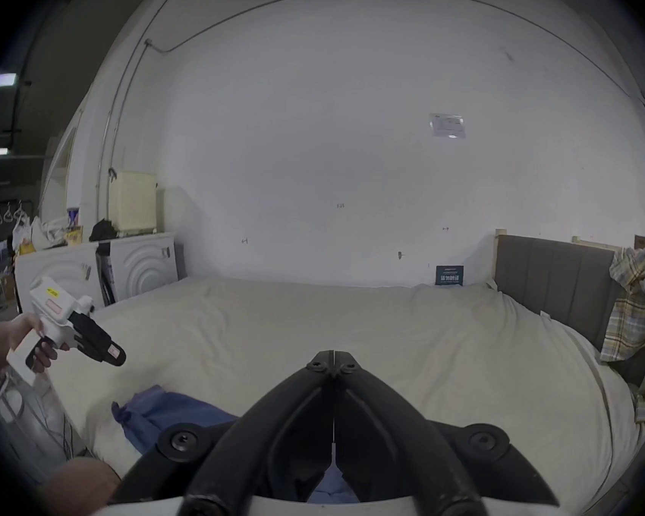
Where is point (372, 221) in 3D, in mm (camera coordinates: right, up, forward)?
(283, 210, 1185)

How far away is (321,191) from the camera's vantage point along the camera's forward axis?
1227 millimetres

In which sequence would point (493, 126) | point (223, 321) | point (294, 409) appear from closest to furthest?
point (294, 409)
point (223, 321)
point (493, 126)

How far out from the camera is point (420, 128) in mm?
1036

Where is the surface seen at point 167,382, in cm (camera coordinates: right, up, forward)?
(-37.6, -29.7, 37.5)

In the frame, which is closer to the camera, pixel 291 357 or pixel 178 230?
pixel 291 357

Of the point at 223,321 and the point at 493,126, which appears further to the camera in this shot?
the point at 493,126

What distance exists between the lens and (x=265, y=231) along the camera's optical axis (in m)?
1.344

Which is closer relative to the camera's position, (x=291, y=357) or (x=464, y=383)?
(x=464, y=383)

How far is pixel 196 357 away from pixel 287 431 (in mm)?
594

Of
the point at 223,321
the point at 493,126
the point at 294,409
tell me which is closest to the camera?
the point at 294,409

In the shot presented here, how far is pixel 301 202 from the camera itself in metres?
1.265

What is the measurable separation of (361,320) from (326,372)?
68.3cm

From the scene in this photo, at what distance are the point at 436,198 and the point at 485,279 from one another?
58.6 centimetres

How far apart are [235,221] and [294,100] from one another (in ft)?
2.982

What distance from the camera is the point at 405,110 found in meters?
1.037

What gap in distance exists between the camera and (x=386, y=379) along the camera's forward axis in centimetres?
42.2

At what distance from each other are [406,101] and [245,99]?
3.675ft

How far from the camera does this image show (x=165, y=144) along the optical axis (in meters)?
1.472

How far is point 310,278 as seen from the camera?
1.314 meters

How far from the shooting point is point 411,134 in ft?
3.465

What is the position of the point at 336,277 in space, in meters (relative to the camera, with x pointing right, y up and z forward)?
(0.082, -0.116, 1.275)

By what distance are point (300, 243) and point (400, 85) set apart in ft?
3.931
